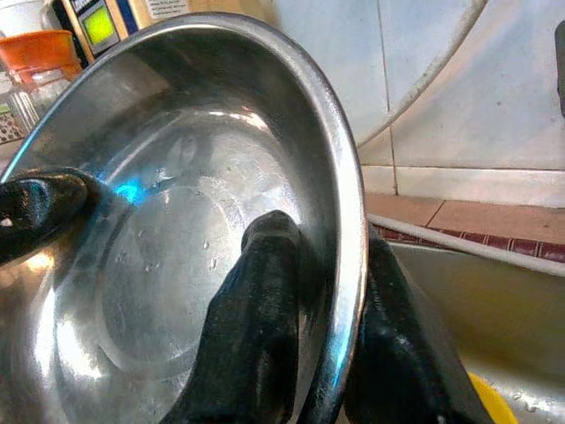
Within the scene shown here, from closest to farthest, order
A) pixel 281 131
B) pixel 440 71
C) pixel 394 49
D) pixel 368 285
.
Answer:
pixel 368 285 → pixel 281 131 → pixel 440 71 → pixel 394 49

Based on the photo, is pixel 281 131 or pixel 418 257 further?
pixel 418 257

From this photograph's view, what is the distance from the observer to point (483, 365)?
327 mm

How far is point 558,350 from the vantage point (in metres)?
0.28

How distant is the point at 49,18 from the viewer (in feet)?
1.44

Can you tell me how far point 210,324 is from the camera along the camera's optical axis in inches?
2.42

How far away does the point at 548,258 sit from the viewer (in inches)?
10.77

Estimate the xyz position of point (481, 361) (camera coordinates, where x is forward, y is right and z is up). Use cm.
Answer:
(32.8, 18.6, -14.4)

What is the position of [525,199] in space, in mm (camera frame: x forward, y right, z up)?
(339, 236, 8)

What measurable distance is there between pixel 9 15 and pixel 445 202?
2.115 feet

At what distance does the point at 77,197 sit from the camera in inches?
6.21

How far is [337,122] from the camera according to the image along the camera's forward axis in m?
0.07

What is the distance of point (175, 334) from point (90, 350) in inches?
1.93

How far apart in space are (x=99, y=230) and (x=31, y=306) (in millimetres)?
44

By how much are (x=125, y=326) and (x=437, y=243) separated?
0.28m

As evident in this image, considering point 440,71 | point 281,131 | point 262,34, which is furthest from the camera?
point 440,71

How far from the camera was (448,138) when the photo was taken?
0.36m

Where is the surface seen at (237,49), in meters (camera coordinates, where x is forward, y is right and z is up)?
(0.106, -0.014, 0.047)

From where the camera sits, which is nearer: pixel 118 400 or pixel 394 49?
pixel 118 400

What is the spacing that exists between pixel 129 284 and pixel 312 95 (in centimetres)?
11.5

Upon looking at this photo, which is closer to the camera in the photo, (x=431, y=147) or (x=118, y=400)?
(x=118, y=400)

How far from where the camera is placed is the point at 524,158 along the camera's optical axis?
1.073ft
